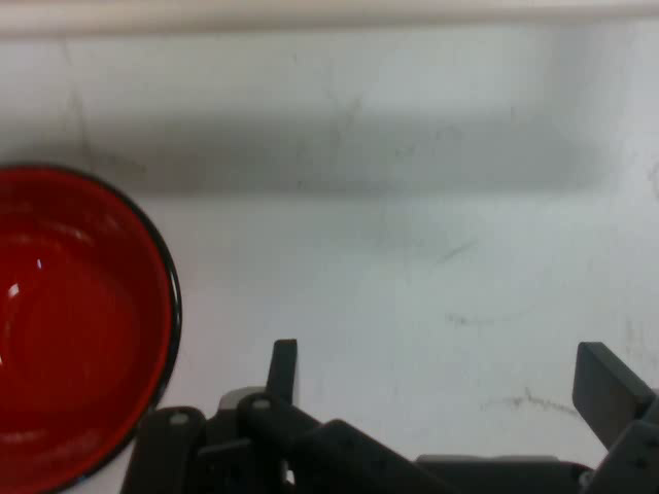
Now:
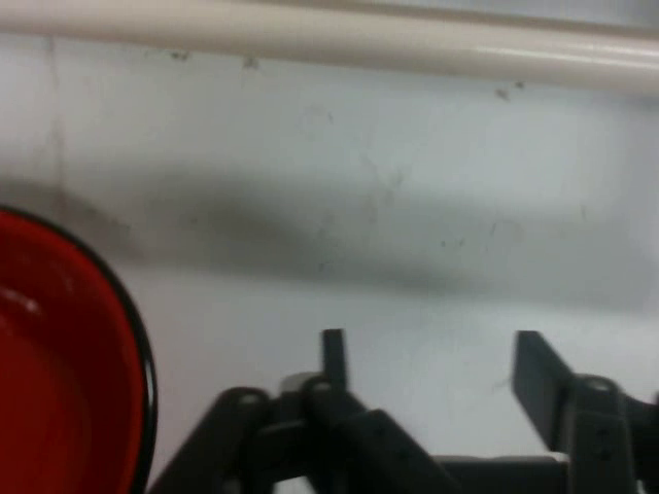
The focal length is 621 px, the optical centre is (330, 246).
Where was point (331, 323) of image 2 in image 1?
[310, 221]
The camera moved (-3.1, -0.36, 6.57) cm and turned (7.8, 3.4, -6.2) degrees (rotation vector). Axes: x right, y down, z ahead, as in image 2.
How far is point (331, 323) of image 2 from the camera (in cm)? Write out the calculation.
Same point in image 1: (310, 221)
Lens distortion: small
With the camera's turn undone = (310, 221) rotated by (-7.8, -3.4, 6.2) degrees = (271, 302)
Parallax in x = 271 − 331 = -60 px
Pixels from centre = 271 − 330 = -59 px
Depth = (focal length × move right − pixels from centre × move ahead) ÷ parallax = (621 × (-3.1) − (-59) × 6.57) ÷ (-60) = (-1925.1 − (-387.63)) ÷ (-60) = -1537.47 ÷ (-60) = 25.6 cm
